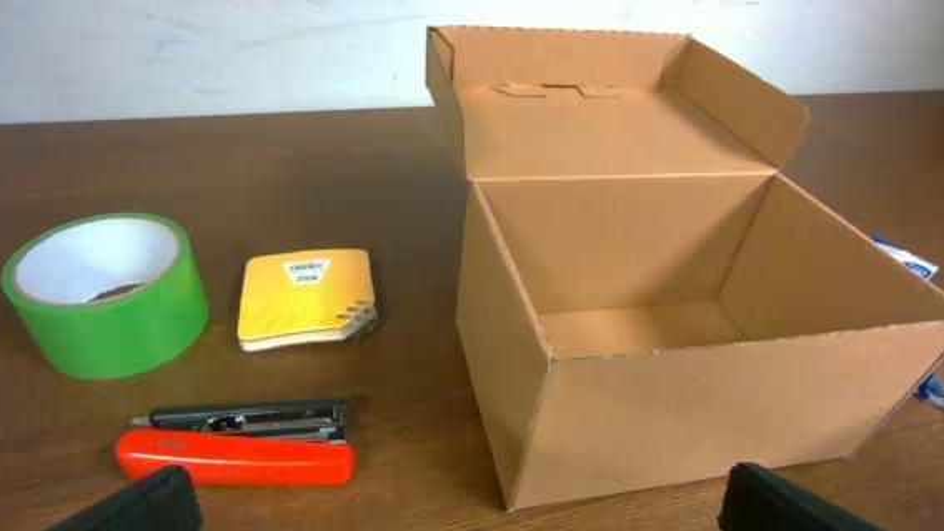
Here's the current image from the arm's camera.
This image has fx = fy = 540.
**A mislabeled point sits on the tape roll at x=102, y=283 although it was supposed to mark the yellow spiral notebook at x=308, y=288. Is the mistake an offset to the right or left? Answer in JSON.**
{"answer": "left"}

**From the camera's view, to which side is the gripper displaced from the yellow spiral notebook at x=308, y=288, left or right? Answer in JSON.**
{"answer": "right"}

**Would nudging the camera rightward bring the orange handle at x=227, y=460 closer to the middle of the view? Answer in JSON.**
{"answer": "no"}

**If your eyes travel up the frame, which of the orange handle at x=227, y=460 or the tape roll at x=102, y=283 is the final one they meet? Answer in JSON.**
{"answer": "the tape roll"}

